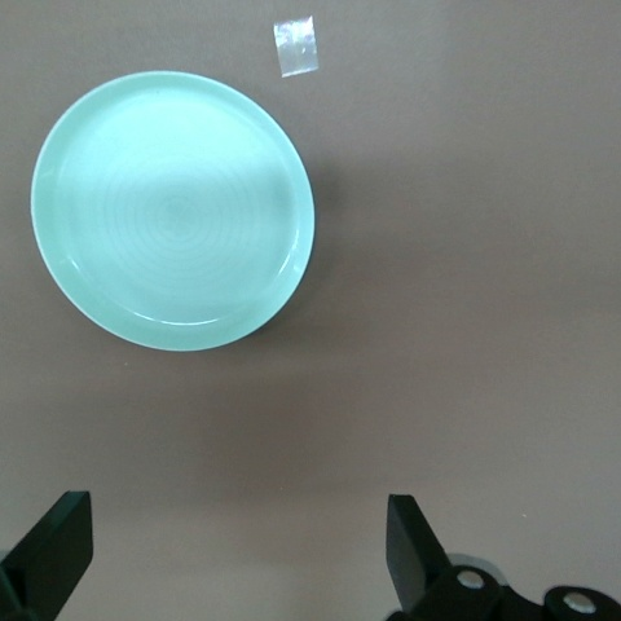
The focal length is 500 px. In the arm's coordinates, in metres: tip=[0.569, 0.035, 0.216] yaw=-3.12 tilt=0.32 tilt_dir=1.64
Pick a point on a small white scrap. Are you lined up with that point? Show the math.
Small white scrap: at (296, 45)
Spot straight below the gripper: (252, 283)
Offset right in the image ≈ 0.032 m
Offset up in the image ≈ 0.152 m
Image right, in the arm's axes = (cos(yaw), sin(yaw)) = (cos(-3.12), sin(-3.12)) = (-1.000, -0.022)
Image up, in the arm's axes = (-sin(yaw), cos(yaw)) = (0.022, -1.000)
Move = offset right × image right + offset up × image up = 0.032 × (-1.000, -0.022) + 0.152 × (0.022, -1.000) = (-0.029, -0.153) m
New position = tip + move = (0.569, 0.035) + (-0.029, -0.153) = (0.540, -0.118) m
Distance to move = √((-0.029)² + (-0.153)²) = 0.156 m
Lined up (within 0.02 m)? 0.156 ≥ 0.02, so no
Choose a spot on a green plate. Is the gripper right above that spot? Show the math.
Green plate: at (172, 210)
Spot straight below the gripper: (252, 283)
Offset right in the image ≈ -0.053 m
Offset up in the image ≈ 0.053 m
Image right, in the arm's axes = (cos(yaw), sin(yaw)) = (cos(-3.12), sin(-3.12)) = (-1.000, -0.022)
Image up, in the arm's axes = (-sin(yaw), cos(yaw)) = (0.022, -1.000)
Move = offset right × image right + offset up × image up = -0.053 × (-1.000, -0.022) + 0.053 × (0.022, -1.000) = (0.054, -0.052) m
New position = tip + move = (0.569, 0.035) + (0.054, -0.052) = (0.623, -0.017) m
Distance to move = √(0.054² + (-0.052)²) = 0.075 m
Lined up (within 0.02 m)? 0.075 ≥ 0.02, so no
